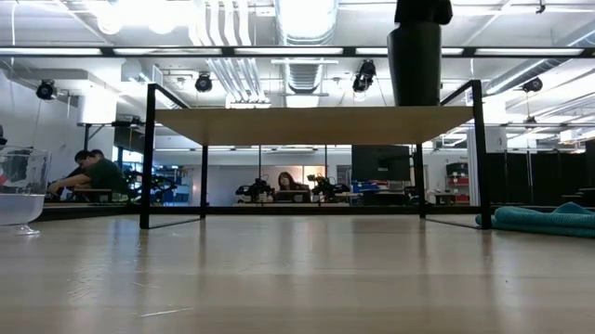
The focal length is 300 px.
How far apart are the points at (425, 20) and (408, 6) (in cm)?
11.5
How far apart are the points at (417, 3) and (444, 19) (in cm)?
8.1
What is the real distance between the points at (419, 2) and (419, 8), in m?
0.014
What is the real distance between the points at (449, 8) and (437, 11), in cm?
3.1
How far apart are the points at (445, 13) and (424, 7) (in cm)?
6.5
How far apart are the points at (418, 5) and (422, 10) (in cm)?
1.0
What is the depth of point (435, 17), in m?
0.516
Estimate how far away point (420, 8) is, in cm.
45.0
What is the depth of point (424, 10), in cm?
45.5
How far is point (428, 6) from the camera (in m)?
0.455
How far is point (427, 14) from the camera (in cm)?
53.0
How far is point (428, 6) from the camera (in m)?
0.454
